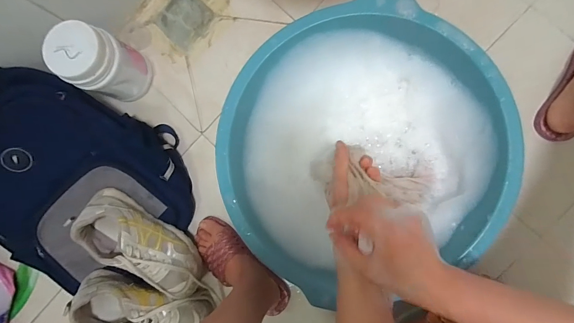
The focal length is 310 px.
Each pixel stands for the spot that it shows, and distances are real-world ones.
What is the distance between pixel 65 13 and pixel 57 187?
1.083 ft

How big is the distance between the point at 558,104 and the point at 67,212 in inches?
36.30

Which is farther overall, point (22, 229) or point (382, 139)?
point (22, 229)

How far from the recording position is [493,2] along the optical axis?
1.902 ft

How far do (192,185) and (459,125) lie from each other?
1.658ft

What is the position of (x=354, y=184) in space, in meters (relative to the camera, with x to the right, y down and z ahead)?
(0.081, 0.028, 0.372)

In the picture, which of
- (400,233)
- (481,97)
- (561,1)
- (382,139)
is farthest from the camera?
(561,1)

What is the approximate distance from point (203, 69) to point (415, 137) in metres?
0.44

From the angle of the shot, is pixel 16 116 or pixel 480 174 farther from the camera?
pixel 16 116

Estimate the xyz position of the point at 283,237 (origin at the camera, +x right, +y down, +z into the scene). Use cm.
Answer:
(-0.5, 11.0, 44.6)

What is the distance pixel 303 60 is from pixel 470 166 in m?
0.28

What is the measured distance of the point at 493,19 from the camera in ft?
1.91

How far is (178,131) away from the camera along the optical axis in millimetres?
655

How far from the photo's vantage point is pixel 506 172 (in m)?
0.39

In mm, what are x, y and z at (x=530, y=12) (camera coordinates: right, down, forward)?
(447, -273, 567)

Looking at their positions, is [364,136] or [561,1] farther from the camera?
[561,1]

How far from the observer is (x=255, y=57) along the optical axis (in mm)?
429

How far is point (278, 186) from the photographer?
46.7 cm

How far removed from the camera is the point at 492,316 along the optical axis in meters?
0.27

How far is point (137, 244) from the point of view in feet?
1.77

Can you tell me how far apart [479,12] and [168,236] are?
0.72 meters

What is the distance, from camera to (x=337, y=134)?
0.49m

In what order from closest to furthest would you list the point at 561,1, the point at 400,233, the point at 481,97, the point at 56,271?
the point at 400,233, the point at 481,97, the point at 561,1, the point at 56,271
